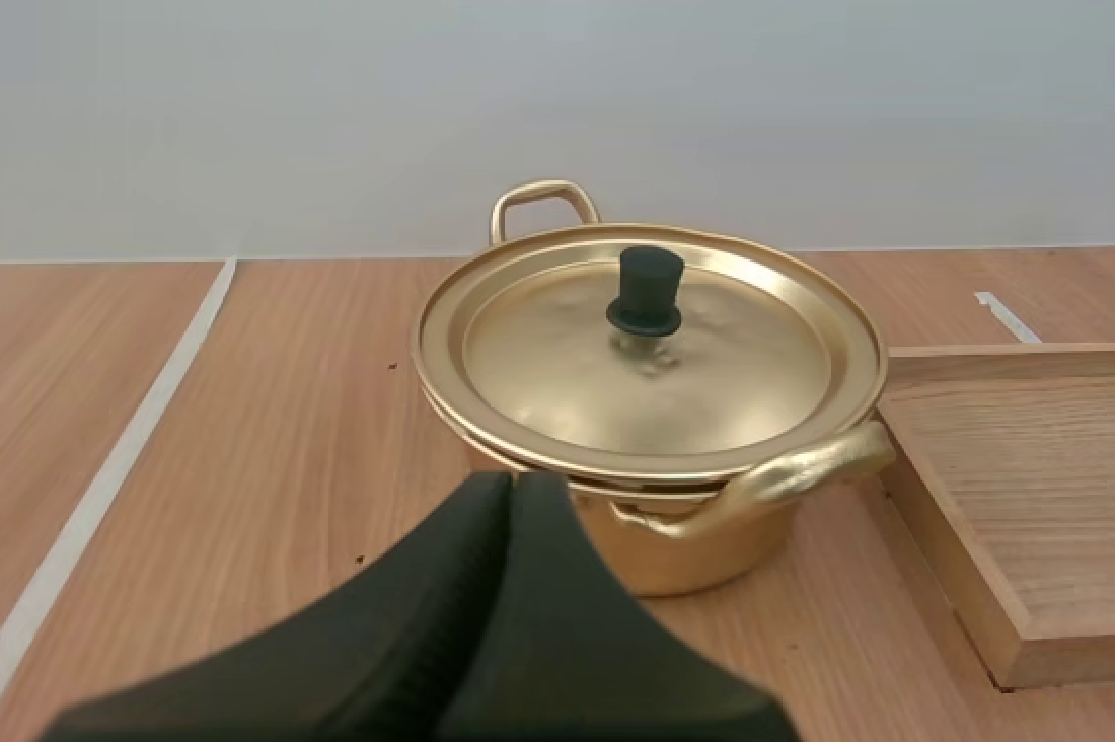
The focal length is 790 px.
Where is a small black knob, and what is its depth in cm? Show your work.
Location: (645, 292)
Opposite edges: (642, 335), (648, 246)
Size in pixels = √((648 - 642)² + (335 - 246)²) = 89 px
Actual size ≈ 3.2 cm
Depth = focal length · actual size / size in pixels = 790 · 3.2 / 89 = 28.4 cm
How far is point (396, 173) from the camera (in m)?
0.460
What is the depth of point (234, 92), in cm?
42.6
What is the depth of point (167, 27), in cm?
40.4
